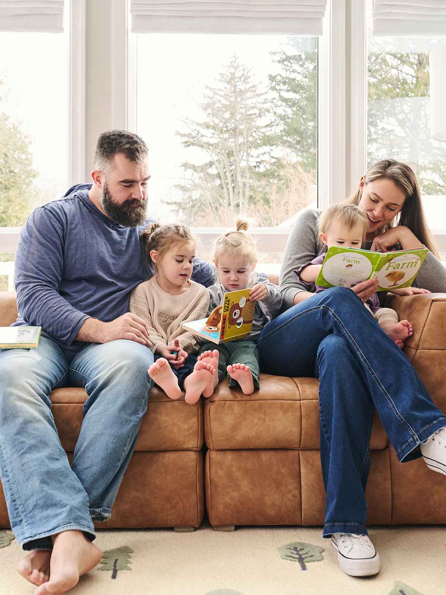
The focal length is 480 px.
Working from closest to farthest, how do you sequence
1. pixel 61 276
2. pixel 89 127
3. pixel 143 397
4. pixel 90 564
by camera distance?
pixel 90 564 → pixel 143 397 → pixel 61 276 → pixel 89 127

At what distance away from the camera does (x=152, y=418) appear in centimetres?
139

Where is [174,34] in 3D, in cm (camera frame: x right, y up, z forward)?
(-28, 150, 273)

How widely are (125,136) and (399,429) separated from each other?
4.67ft

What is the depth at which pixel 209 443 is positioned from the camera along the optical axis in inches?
55.7

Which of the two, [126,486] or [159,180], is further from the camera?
[159,180]

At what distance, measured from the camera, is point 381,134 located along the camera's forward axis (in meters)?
2.79

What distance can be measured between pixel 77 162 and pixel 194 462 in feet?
6.29

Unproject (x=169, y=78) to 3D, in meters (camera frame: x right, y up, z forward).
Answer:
(-0.31, 1.27, 2.78)

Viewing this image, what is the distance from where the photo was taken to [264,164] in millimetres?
2791

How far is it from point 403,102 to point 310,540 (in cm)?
245

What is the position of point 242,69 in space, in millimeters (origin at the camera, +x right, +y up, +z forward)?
(113, 1315, 2775)

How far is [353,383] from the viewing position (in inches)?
52.9

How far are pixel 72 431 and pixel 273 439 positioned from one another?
0.58m

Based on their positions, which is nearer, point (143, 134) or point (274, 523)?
point (274, 523)

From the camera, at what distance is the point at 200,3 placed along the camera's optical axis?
8.69 ft

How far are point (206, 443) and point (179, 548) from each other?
0.94 ft

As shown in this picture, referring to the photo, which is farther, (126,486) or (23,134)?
(23,134)

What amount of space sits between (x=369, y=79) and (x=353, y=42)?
0.22m

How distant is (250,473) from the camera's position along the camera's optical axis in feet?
4.62

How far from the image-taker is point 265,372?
5.62 feet

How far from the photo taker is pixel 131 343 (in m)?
1.52

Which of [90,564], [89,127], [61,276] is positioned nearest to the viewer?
[90,564]
